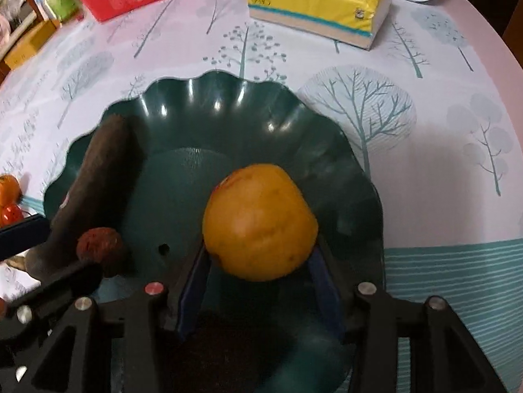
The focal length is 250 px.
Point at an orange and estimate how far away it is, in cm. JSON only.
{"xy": [259, 221], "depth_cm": 8.8}
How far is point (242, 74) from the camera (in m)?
0.20
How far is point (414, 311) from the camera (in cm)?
6.5
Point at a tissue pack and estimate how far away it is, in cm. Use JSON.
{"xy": [320, 1], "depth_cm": 17.3}
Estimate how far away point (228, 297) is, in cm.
12.2
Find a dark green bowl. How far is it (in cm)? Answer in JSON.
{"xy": [218, 107], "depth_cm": 16.3}
